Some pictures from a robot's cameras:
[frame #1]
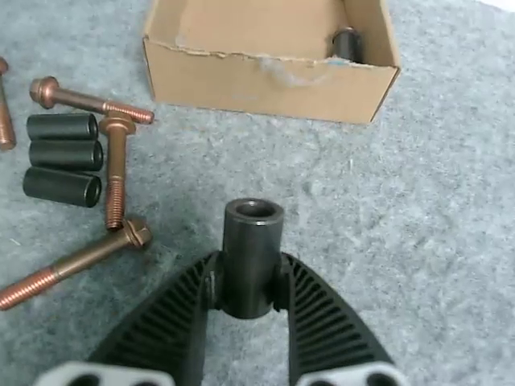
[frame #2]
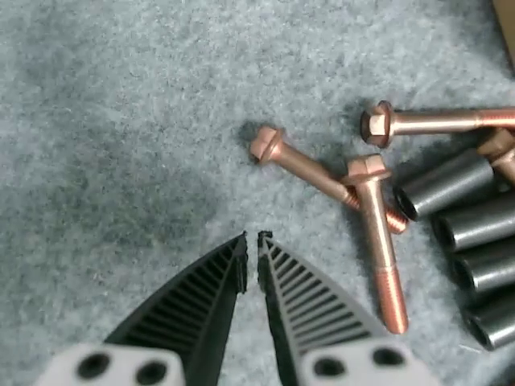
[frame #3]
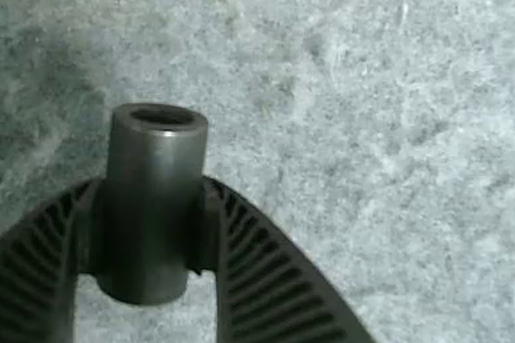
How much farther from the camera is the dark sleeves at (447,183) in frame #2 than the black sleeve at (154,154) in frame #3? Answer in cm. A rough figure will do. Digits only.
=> 3
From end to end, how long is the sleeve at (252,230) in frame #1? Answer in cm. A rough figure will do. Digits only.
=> 4
